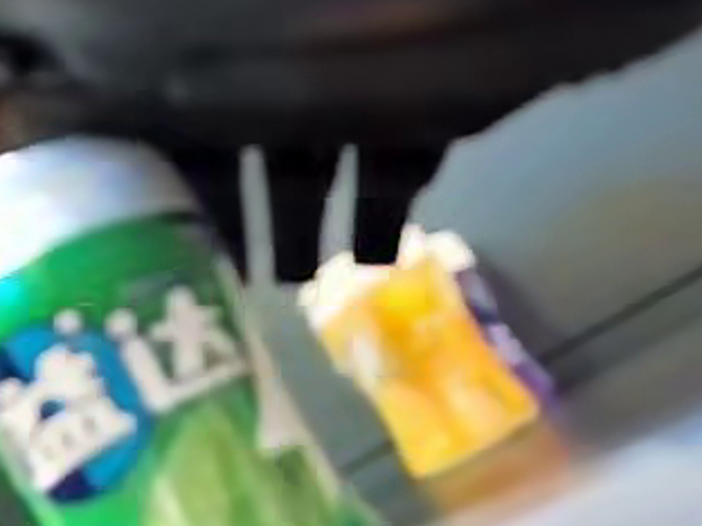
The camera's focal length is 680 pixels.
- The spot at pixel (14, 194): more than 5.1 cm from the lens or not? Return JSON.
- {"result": true}
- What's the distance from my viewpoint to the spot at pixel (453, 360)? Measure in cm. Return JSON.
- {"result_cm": 26.3}
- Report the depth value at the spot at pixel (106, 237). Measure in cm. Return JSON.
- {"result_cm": 7.7}
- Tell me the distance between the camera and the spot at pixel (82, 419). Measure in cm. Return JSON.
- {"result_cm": 7.1}
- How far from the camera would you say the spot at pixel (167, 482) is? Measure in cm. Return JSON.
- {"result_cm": 7.1}
